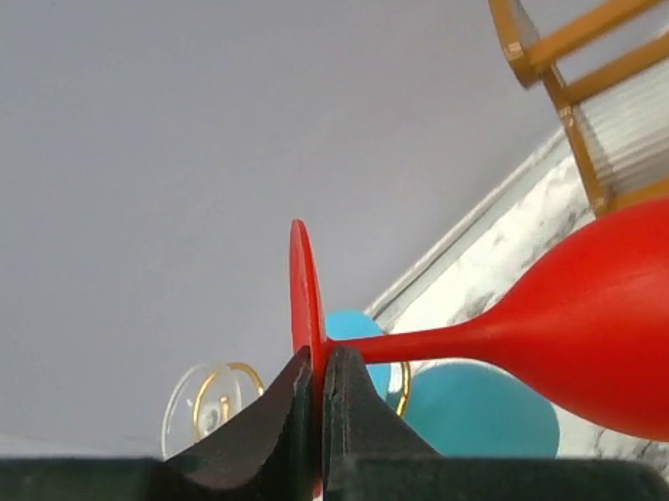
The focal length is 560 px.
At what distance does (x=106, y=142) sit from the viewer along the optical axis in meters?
0.492

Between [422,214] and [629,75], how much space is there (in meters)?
0.282

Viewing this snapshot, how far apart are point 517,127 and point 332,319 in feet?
1.512

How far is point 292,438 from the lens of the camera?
0.087 metres

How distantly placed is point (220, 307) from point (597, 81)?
0.449 metres

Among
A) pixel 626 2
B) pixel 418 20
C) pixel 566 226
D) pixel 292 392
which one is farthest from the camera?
pixel 566 226

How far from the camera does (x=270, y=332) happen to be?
2.329 feet

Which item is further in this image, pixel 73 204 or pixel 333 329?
pixel 73 204

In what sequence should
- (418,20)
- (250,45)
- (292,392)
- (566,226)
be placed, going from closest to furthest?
(292,392) → (250,45) → (418,20) → (566,226)

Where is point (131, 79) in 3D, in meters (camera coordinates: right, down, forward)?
(-0.165, -0.138, 0.471)

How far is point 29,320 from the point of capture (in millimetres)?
563

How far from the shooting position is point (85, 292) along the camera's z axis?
569 mm

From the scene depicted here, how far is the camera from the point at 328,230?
0.647 m

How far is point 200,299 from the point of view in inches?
25.03

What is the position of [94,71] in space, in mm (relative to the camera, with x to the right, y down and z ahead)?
(-189, -140, 456)

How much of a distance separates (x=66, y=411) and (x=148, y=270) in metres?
0.216

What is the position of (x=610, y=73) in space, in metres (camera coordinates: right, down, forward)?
(0.228, -0.145, 0.464)

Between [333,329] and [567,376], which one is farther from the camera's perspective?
[333,329]

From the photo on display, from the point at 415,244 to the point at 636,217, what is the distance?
55.8 centimetres

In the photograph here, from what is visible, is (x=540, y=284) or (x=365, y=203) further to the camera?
(x=365, y=203)

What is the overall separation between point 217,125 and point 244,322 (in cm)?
25.6

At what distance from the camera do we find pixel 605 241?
6.01 inches

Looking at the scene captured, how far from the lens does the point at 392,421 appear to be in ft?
0.298
